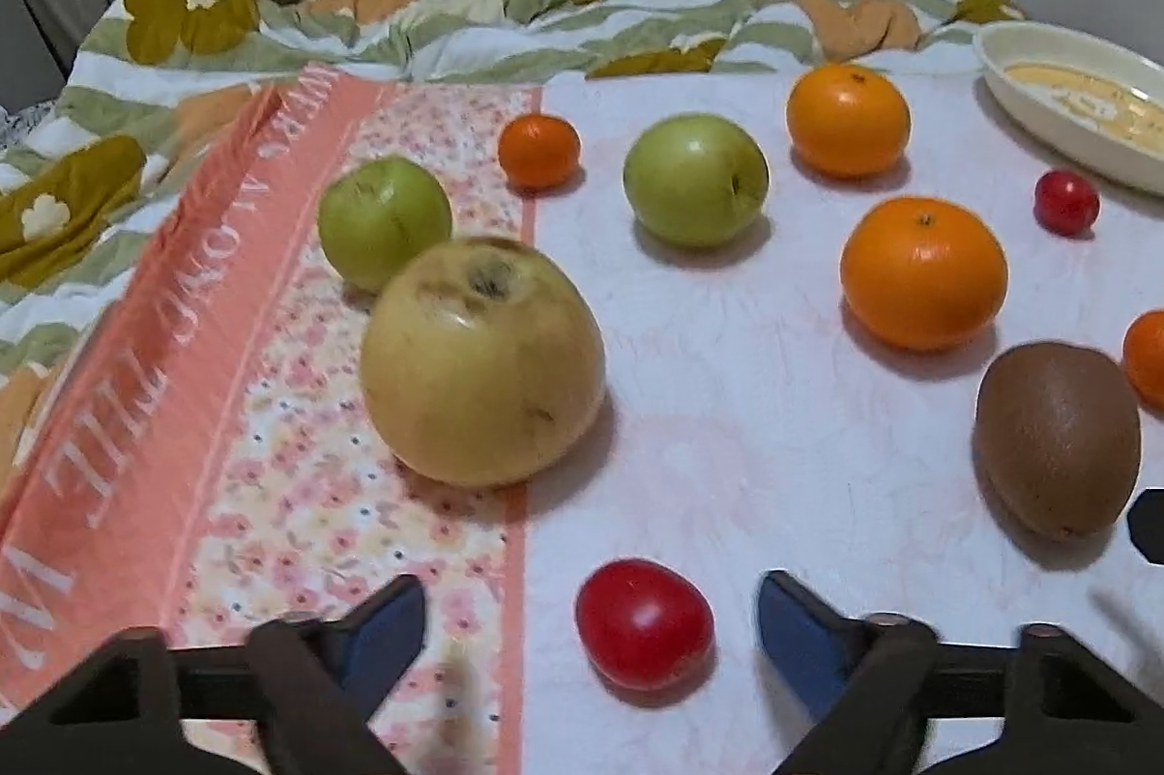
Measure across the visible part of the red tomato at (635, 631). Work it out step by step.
Real size ≈ 3.1 cm
Edge pixels: (586, 656), (703, 597)
Size in the image = √((703 − 586)² + (656 − 597)²) = 131 px
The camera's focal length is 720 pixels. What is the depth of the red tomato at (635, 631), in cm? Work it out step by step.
Depth = focal length × real size / size in the image = 720 × 3.1 / 131 = 17.0 cm
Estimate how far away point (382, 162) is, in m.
0.26
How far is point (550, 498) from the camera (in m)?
0.21
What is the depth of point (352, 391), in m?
0.24
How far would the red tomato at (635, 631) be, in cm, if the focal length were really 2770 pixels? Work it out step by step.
Depth = focal length × real size / size in the image = 2770 × 3.1 / 131 = 65.5 cm
